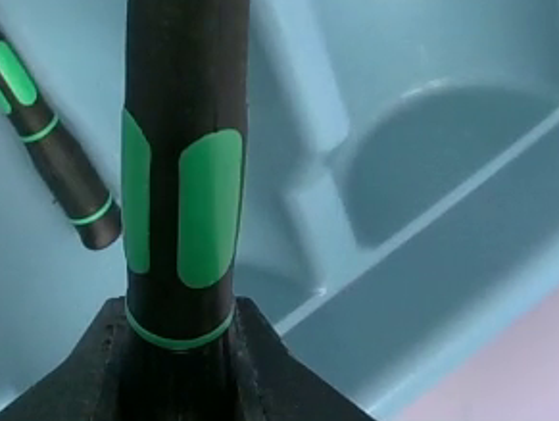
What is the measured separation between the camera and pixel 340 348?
258 millimetres

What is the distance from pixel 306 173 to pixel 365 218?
0.05m

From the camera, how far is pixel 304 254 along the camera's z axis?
25.8 centimetres

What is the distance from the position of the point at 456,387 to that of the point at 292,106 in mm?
204

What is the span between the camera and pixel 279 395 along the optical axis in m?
0.09

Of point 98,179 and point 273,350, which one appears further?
point 98,179

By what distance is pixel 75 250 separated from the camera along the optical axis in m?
0.25

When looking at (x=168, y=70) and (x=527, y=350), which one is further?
(x=527, y=350)

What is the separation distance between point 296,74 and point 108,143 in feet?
0.25

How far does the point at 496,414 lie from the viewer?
0.34 meters

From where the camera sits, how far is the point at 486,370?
1.119 ft

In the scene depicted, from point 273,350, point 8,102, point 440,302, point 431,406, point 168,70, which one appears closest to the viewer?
point 168,70

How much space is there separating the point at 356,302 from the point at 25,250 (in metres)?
0.11

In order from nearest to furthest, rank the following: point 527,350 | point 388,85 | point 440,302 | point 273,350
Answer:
point 273,350 → point 440,302 → point 388,85 → point 527,350

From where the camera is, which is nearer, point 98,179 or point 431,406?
point 98,179

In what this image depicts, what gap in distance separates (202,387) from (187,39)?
0.173ft

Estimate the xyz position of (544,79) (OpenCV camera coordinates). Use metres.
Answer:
(0.096, -0.048, 0.290)

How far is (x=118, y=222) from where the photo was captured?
24.6 cm

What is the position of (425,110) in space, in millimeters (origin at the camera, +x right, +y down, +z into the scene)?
(55, -38, 297)

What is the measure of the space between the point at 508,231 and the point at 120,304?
0.583ft

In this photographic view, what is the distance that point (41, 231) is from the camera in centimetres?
23.8

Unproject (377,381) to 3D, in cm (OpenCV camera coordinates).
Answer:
(3.1, 5.5, 25.1)

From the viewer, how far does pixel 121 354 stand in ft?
0.36
